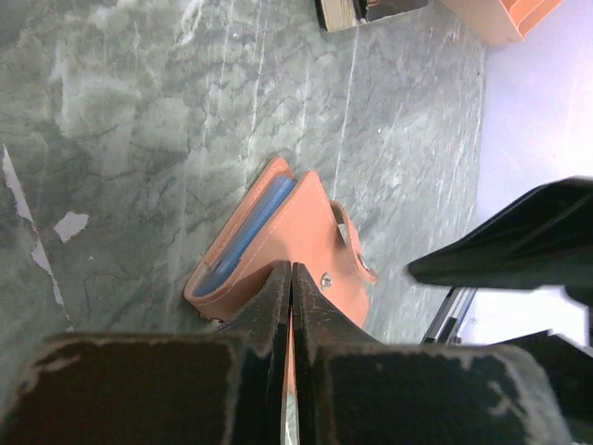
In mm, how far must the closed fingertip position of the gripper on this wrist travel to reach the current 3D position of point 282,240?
14

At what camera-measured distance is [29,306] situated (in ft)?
0.302

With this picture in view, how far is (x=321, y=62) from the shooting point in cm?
18.2

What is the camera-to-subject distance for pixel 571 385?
0.148m

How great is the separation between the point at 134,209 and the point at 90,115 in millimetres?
29

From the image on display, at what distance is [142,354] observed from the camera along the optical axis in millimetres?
33

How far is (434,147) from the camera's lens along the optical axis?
1.172ft

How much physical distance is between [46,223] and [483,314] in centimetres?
77.6

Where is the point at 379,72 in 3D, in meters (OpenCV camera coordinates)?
(0.055, -0.100, 0.237)

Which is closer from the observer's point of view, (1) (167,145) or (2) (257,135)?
(1) (167,145)

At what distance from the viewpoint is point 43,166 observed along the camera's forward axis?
90 millimetres

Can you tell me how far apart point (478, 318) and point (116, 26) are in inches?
30.84

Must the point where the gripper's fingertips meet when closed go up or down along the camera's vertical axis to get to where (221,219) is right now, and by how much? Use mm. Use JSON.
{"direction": "up", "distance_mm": 21}

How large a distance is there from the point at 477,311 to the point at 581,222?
65.2 centimetres

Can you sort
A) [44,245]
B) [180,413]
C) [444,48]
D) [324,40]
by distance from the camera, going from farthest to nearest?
1. [444,48]
2. [324,40]
3. [44,245]
4. [180,413]

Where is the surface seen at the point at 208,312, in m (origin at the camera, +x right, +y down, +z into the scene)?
(-0.031, 0.032, 0.130)

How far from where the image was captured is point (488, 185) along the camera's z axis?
0.617 m

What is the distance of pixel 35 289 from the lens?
0.093m

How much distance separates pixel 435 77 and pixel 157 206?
0.304m

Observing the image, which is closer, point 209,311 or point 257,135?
point 209,311

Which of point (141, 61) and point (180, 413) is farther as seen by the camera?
point (141, 61)

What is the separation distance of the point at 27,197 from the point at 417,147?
0.958 ft

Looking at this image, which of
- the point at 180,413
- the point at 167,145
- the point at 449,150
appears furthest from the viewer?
the point at 449,150

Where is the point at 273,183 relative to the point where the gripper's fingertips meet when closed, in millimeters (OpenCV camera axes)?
(-11, -37, 9)

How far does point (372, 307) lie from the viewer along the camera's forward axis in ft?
0.915

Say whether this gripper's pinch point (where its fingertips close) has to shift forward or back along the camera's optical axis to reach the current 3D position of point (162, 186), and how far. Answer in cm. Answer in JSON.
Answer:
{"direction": "back", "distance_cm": 3.0}

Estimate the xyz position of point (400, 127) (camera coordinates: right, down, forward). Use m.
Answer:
(0.081, -0.075, 0.280)
